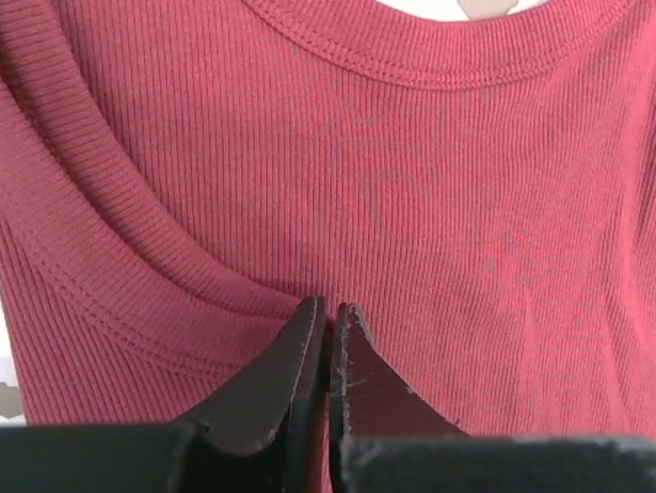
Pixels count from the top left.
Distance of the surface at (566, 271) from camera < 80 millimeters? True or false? False
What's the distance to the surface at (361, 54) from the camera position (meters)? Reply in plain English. The range from the camera to the surface at (361, 54) is 0.153 meters.
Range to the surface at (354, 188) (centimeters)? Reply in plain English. Relative to the camera, the surface at (354, 188) sits at a depth of 16.2 centimeters.
